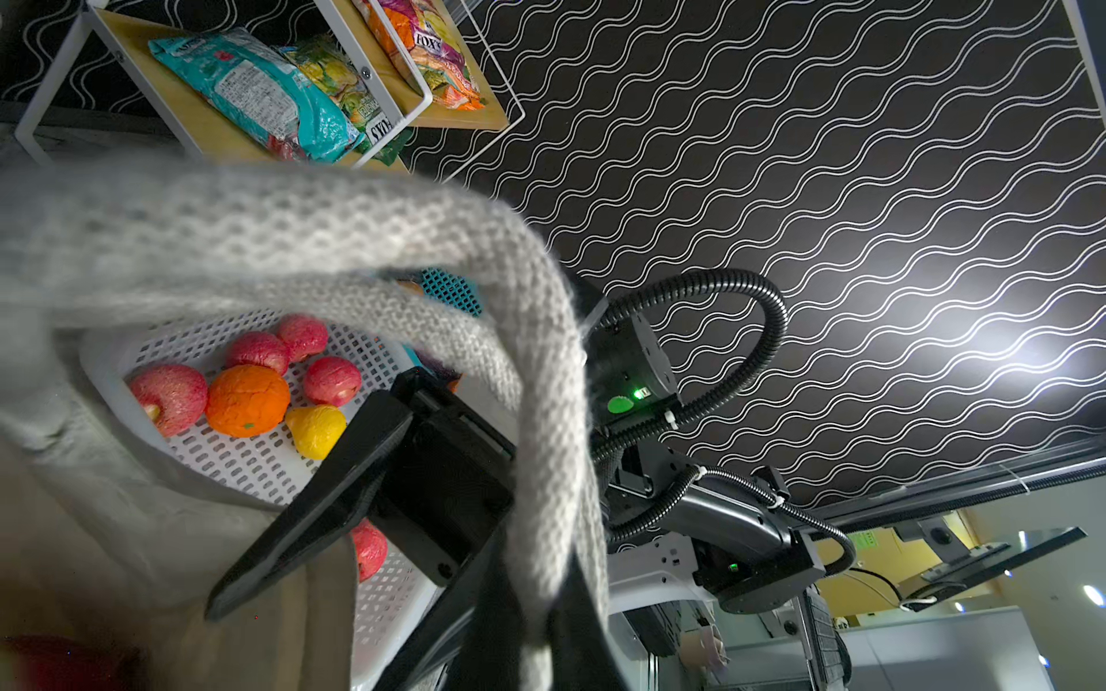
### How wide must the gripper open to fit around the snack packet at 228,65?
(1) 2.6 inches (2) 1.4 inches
(1)

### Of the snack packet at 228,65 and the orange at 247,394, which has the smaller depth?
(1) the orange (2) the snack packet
(2)

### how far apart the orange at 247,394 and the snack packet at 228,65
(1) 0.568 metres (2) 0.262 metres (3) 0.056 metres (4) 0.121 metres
(2)

